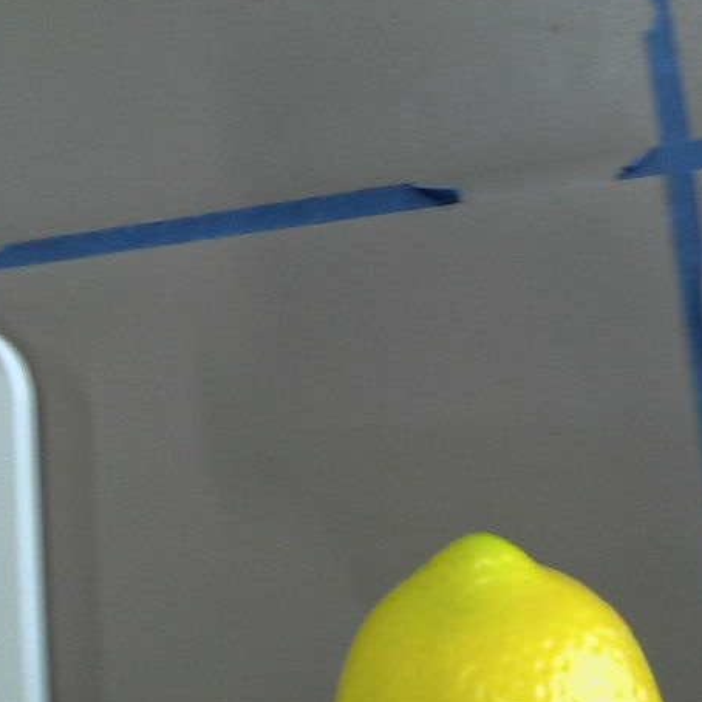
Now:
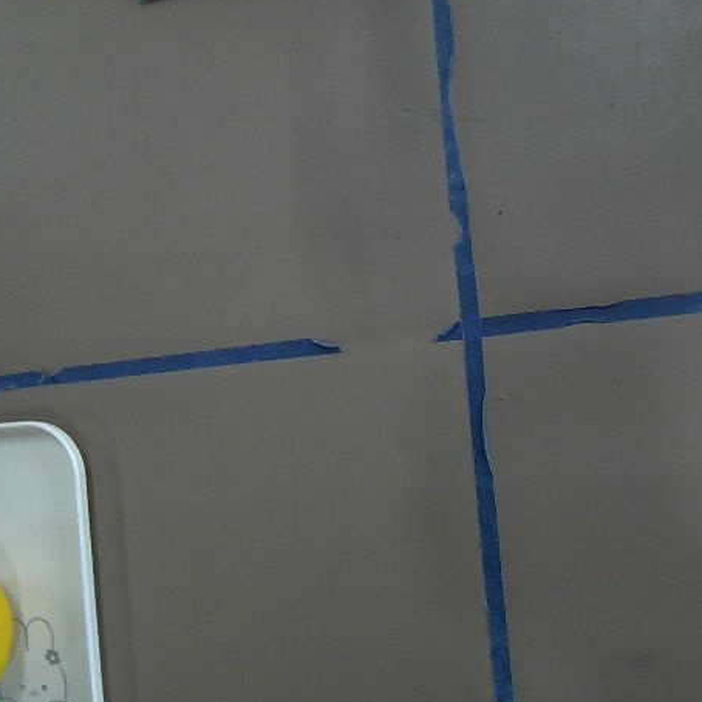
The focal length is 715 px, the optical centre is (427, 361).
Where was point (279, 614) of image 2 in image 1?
hidden
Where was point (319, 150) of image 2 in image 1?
out of view
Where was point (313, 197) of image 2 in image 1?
out of view
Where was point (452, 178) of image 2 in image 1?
out of view
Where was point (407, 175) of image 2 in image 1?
out of view
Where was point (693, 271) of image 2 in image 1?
out of view
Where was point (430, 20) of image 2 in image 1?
out of view
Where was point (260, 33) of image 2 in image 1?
out of view
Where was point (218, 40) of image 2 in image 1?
out of view
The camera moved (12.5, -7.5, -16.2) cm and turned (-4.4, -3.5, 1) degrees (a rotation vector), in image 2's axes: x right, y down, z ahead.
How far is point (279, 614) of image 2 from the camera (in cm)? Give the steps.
Same point in image 1: hidden, so can't triangulate
Estimated depth ≈ 40.3 cm
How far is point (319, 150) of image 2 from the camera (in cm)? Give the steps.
Same point in image 1: out of view, so can't triangulate
Estimated depth ≈ 39.4 cm
